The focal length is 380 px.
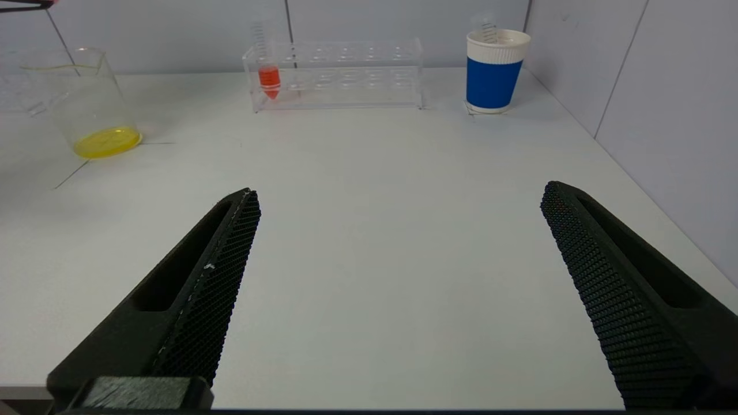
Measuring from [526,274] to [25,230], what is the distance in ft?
1.437

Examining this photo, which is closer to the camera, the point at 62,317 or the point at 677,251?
the point at 62,317

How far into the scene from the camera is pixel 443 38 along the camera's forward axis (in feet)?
2.110

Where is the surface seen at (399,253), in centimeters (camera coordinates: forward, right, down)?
(30.5, 2.2, 3.3)

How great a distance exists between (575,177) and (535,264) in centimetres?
14.7

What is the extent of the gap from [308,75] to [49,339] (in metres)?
0.454

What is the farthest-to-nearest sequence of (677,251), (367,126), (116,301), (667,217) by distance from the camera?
(367,126) > (667,217) > (677,251) > (116,301)

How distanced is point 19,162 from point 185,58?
32.4 cm

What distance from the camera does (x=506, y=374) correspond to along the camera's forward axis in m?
0.223

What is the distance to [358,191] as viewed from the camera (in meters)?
0.373

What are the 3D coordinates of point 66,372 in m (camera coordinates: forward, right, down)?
(0.064, -0.053, 0.028)

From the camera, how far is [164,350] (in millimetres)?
68

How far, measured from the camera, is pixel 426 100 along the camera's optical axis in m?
0.543

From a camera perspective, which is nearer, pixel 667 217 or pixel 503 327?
pixel 503 327

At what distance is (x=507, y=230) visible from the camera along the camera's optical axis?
0.323 m

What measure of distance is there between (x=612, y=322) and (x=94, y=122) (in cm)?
51.9

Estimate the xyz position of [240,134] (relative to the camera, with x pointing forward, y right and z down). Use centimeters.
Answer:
(47.7, -16.7, -10.0)

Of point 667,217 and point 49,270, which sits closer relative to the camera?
point 49,270

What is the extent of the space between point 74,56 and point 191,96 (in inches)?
6.27

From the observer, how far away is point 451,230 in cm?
32.5

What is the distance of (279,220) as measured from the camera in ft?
1.123

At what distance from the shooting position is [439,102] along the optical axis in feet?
1.766

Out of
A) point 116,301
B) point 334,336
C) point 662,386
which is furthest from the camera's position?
point 116,301
